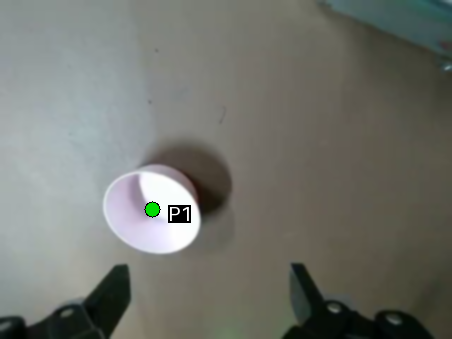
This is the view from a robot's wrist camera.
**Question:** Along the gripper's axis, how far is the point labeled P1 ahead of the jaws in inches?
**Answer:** 9.4

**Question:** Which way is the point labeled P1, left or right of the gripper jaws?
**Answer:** left

